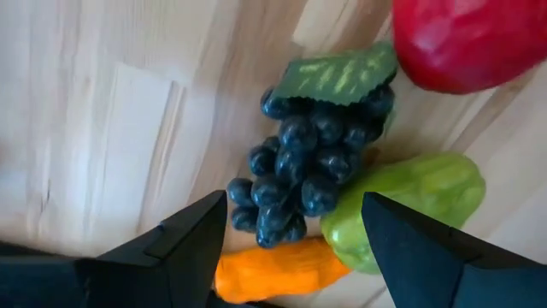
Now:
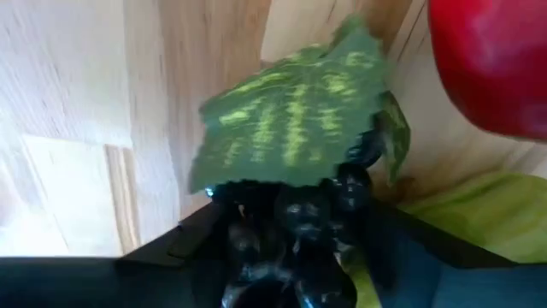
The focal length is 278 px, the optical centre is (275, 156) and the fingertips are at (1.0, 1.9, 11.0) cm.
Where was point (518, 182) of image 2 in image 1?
[449, 155]
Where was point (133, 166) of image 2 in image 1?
[185, 103]
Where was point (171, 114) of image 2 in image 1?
[225, 66]
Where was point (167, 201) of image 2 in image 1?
[200, 136]
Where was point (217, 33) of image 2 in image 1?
[269, 18]
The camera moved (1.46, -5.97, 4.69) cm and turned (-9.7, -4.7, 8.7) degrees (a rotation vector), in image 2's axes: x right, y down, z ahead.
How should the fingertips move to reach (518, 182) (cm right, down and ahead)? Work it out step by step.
In image 1: (449, 155)
Lens distortion: small
Corrected for the turn = (449, 155) rotated by (9.7, 4.7, -8.7) degrees = (481, 76)
Shift in y = 76 − 182 = -106 px
Pixels from centre = 76 − 156 = -80 px
Depth = (focal length × move down − pixels from centre × move ahead) ÷ shift = (278 × (-5.97) − (-80) × 4.69) ÷ (-106) = (-1659.66 − (-375.2)) ÷ (-106) = -1284.46 ÷ (-106) = 12.1 cm
Right of the camera = (x − centre x) × depth ÷ focal length = (518 − 275) × 12.1 ÷ 278 = 10.6 cm
Down from the camera = (y − centre y) × depth ÷ focal length = (182 − 156) × 12.1 ÷ 278 = 1.1 cm
Offset = (right, down, depth) − fingertips = (10.6, 1.1, 12.1) − (1.0, 1.9, 11.0) = (9.6, -0.8, 1.1) cm
Would the fingertips close on that exact spot? no
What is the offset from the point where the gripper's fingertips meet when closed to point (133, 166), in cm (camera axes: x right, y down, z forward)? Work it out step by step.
In image 1: (185, 103)
Lens distortion: small
Corrected for the turn = (185, 103) rotated by (9.7, 4.7, -8.7) degrees = (196, 67)
Shift in y = 67 − 166 = -99 px
Pixels from centre = 67 − 156 = -89 px
Depth = (focal length × move down − pixels from centre × move ahead) ÷ shift = (278 × (-5.97) − (-89) × 4.69) ÷ (-99) = (-1659.66 − (-417.41)) ÷ (-99) = -1242.25 ÷ (-99) = 12.5 cm
Right of the camera = (x − centre x) × depth ÷ focal length = (133 − 275) × 12.5 ÷ 278 = -6.4 cm
Down from the camera = (y − centre y) × depth ÷ focal length = (166 − 156) × 12.5 ÷ 278 = 0.4 cm
Offset = (right, down, depth) − fingertips = (-6.4, 0.4, 12.5) − (1.0, 1.9, 11.0) = (-7.4, -1.5, 1.5) cm
Would the fingertips close on that exact spot? no
